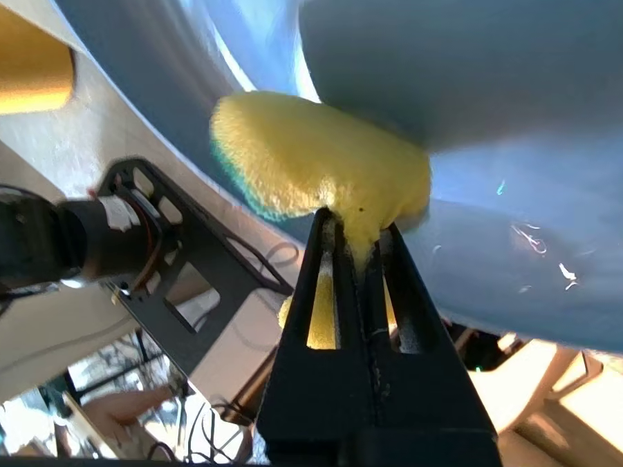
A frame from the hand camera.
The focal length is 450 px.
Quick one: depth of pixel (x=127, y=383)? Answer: I'd estimate 2.18 metres.
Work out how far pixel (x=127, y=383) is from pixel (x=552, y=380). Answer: Around 1.93 metres, point to point.
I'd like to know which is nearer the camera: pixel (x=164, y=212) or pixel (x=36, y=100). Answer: Pixel (x=164, y=212) sits closer.
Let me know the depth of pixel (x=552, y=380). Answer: The camera is 0.94 metres from pixel (x=552, y=380).
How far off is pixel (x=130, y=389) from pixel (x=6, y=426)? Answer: Around 1.97 metres, point to point.
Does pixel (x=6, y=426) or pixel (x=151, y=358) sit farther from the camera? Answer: Pixel (x=6, y=426) lies farther out.
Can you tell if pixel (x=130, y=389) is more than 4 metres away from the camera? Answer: no
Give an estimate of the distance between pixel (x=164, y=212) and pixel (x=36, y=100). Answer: 1.87 metres or so.
